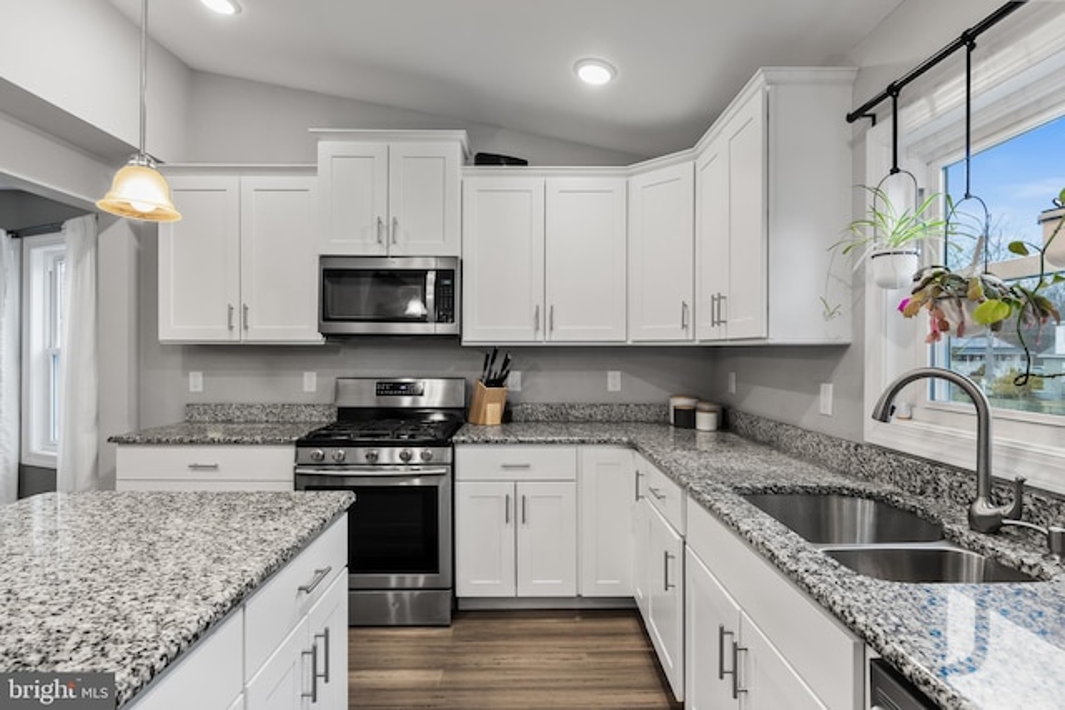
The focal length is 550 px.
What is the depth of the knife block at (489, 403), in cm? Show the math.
Opposite edges: (481, 382), (473, 424)
True size ≈ 24.2 cm
Apparent size = √((481 − 473)² + (424 − 382)²) = 43 px
Depth = focal length × true size ÷ apparent size = 550 × 24.2 ÷ 43 = 309.5 cm
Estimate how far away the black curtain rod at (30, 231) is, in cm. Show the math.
Opposite edges: (7, 234), (62, 226)
True size ≈ 37.5 cm
Apparent size = √((62 − 7)² + (234 − 226)²) = 56 px
Depth = focal length × true size ÷ apparent size = 550 × 37.5 ÷ 56 = 368.3 cm
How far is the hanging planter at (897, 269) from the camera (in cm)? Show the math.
Opposite edges: (870, 269), (918, 269)
True size ≈ 13.4 cm
Apparent size = 918 − 870 = 48 px
Depth = focal length × true size ÷ apparent size = 550 × 13.4 ÷ 48 = 153.5 cm
